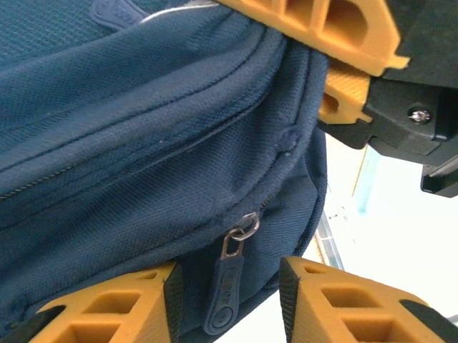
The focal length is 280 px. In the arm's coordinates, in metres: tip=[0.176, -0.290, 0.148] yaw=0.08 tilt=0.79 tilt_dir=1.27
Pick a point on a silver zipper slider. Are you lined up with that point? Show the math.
Silver zipper slider: at (223, 300)
Going straight down, the gripper lands at: (228, 271)
Error right in the image ≈ 0.000 m
Error up in the image ≈ -0.010 m
Image right, in the arm's axes = (cos(yaw), sin(yaw)) = (cos(0.08), sin(0.08)) = (0.997, 0.080)
Image up, in the arm's axes = (-sin(yaw), cos(yaw)) = (-0.080, 0.997)
Move = error right * image right + error up * image up = 0.000 * (0.997, 0.080) + (-0.010) * (-0.080, 0.997) = (0.001, -0.010) m
Target = tip + move = (0.176, -0.290) + (0.001, -0.010) = (0.177, -0.300) m
Length of the move = sqrt(0.001^2 + (-0.010)^2) = 0.010 m
Lined up (within 0.02 m)? 0.010 < 0.02, so yes
